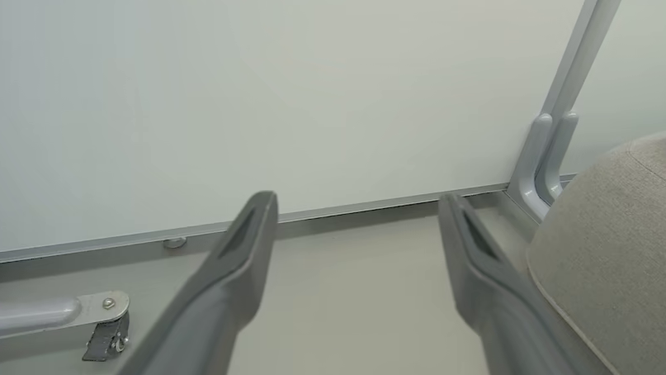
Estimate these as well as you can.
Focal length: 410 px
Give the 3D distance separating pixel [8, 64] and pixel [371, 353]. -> 57.4 centimeters
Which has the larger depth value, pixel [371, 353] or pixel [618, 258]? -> pixel [371, 353]
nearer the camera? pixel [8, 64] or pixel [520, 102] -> pixel [8, 64]
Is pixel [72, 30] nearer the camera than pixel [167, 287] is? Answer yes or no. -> yes
